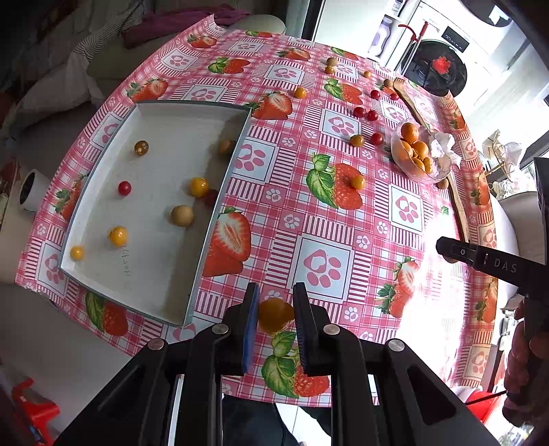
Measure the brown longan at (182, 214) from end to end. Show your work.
Real span ~ 2.5 cm
Opposite edges: (182, 204), (182, 227)
Span in pixels = 227 - 204 = 23 px
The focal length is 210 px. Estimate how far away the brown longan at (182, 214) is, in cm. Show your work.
Distance = focal length * real span / span in pixels = 210 * 2.5 / 23 = 22.8 cm
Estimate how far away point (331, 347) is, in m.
0.072
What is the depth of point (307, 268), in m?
0.246
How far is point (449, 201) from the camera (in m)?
0.312
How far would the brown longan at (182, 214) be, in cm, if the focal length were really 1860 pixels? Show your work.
Distance = focal length * real span / span in pixels = 1860 * 2.5 / 23 = 202.2 cm
